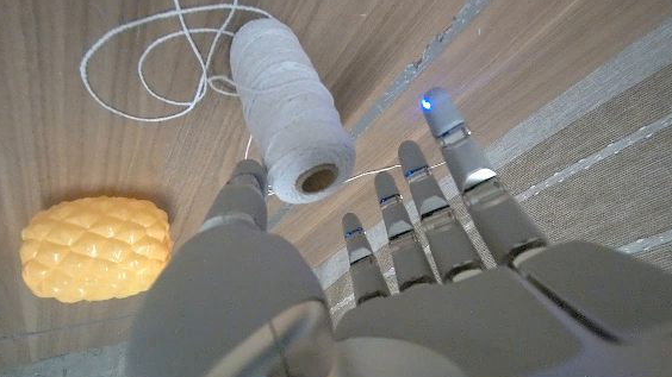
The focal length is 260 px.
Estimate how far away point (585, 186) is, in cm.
33.8
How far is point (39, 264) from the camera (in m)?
0.197
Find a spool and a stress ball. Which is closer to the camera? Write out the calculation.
Spool: pixel (293, 114), depth ≈ 13.2 cm
Stress ball: pixel (97, 247), depth ≈ 20.7 cm
Compare the depths: 13.2 < 20.7
Closer: spool
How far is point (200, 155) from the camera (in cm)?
23.6
